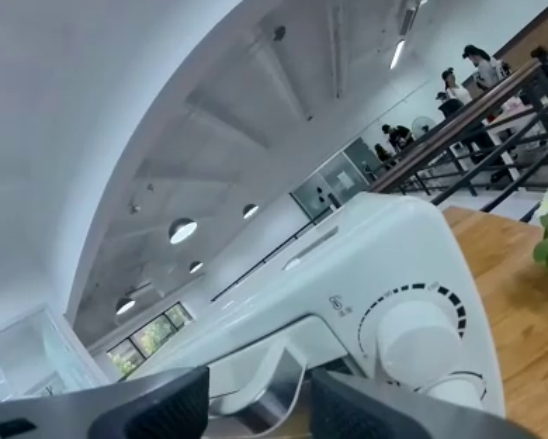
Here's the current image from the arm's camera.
Operator: How long would a straight line from the spot at <167, 405> to the spot at <203, 72> be? In centimetres, please. Roughly is fine.
Robot: 160 cm.
Operator: Tell me the distance from the viewpoint to the spot at <455, 300>. In centimetres, please. Roughly is fine.
Robot: 8 cm.
Operator: depth of the spot at <263, 92>
In centimetres, please. Roughly is fine.
Robot: 389 cm.
Operator: camera to the spot at <167, 405> distance pls
In centimetres, please. Roughly is fine.
Robot: 5 cm.
Operator: Tell me by how much the spot at <135, 99> is farther from the camera than the spot at <408, 308>. In centimetres, please. Roughly is fine.
Robot: 109 cm.
Operator: Is the spot at <203, 72> at a shallower depth than the spot at <447, 315>?
Robot: No.
Operator: What is the direct line distance between the spot at <408, 308> and the spot at <447, 315>? In centimetres, please. Roughly is fine.
Robot: 2 cm.
